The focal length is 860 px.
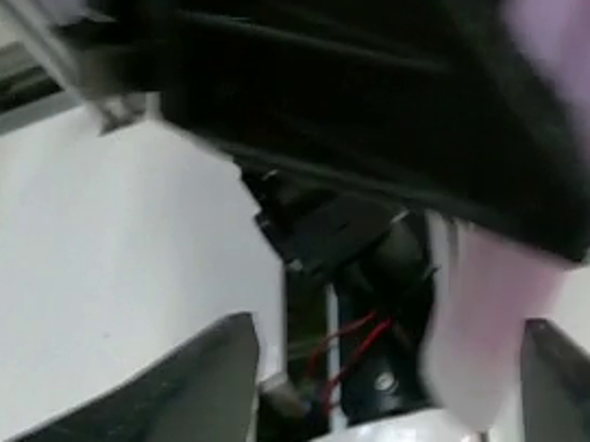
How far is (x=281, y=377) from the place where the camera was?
0.574 meters

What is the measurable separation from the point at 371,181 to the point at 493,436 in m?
0.371

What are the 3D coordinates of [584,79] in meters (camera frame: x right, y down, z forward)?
(0.042, -0.020, 0.119)

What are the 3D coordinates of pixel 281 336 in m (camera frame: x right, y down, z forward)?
(-0.007, 0.079, 0.594)

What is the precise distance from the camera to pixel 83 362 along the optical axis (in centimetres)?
66.7

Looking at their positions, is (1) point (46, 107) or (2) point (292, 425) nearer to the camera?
(2) point (292, 425)

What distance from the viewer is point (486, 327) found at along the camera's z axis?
153 millimetres

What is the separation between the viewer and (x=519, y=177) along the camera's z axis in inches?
4.98

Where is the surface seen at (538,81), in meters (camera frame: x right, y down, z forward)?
(0.036, -0.020, 0.122)

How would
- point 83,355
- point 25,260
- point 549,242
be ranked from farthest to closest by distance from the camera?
point 25,260, point 83,355, point 549,242

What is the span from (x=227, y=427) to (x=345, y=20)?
2.54 inches

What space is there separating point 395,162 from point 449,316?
0.119 feet

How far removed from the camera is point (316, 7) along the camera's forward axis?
13.8cm

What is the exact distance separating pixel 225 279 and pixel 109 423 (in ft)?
1.813

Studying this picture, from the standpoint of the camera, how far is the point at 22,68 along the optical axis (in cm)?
98.1

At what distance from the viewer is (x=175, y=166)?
753 mm

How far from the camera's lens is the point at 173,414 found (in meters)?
0.101

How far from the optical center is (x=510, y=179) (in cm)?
12.8

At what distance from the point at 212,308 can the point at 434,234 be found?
17.5cm

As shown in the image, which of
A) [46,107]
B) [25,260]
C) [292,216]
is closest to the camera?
[292,216]

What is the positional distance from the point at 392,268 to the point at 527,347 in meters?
0.406

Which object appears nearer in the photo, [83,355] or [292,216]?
[292,216]

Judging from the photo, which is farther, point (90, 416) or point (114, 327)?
point (114, 327)
